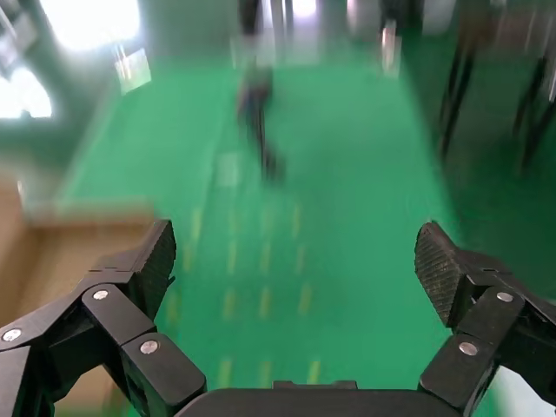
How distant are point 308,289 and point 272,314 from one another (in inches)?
1.76

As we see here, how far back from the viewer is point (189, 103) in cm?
54.5

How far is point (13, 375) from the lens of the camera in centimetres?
7.7

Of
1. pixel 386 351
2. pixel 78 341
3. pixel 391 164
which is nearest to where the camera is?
pixel 78 341

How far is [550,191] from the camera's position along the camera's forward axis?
1.41 m

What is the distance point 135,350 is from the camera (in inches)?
3.26

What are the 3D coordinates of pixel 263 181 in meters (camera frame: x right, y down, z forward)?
(-0.018, -0.033, 0.460)

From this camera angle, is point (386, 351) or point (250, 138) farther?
point (250, 138)

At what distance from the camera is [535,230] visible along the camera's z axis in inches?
52.93

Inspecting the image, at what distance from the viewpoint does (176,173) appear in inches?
19.07

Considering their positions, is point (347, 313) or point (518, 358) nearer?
point (518, 358)

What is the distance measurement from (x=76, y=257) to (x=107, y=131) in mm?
205

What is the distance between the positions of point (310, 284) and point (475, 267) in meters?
0.28

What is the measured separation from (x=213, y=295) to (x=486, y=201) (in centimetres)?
134.4

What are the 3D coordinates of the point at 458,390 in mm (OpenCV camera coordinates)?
(35, 35, 73)

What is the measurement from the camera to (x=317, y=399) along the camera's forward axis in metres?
0.07

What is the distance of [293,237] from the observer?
416 mm

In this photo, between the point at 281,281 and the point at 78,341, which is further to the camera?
the point at 281,281

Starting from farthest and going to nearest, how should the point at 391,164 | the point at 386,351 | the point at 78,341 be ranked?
the point at 391,164
the point at 386,351
the point at 78,341

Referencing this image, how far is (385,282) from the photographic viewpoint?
0.38 metres

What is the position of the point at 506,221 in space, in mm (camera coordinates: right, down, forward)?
(832, 46, 1377)

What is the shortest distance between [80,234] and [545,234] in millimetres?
1477

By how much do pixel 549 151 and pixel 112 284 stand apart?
1.80 metres
